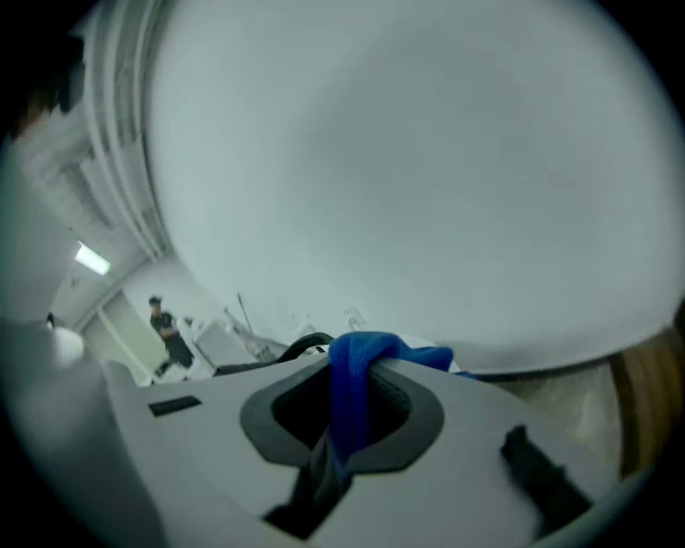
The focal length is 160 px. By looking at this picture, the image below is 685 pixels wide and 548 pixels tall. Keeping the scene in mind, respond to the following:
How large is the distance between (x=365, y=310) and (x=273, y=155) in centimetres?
52.4

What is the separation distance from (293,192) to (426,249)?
0.344 meters

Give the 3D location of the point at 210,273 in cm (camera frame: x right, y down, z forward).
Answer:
(-124.2, -1.0, 123.5)

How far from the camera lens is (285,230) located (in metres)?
0.477

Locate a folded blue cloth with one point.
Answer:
[359, 369]

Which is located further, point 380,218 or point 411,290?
point 411,290

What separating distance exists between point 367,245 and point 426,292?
183mm

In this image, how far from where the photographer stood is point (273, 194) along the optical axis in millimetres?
407

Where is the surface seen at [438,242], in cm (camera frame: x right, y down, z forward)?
(18.0, -6.2, 28.4)

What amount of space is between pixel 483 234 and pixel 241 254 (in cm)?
91.5

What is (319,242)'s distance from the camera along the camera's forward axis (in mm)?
444

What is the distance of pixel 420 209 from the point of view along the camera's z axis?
26.9 cm

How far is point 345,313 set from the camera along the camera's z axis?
1.938ft

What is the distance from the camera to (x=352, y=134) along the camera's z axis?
23.7 cm

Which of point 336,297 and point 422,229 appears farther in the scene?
point 336,297

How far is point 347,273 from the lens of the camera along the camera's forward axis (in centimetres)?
46.6

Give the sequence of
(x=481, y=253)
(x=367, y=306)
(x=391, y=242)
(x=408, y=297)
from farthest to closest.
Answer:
1. (x=367, y=306)
2. (x=408, y=297)
3. (x=391, y=242)
4. (x=481, y=253)

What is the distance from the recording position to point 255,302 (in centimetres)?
101.8
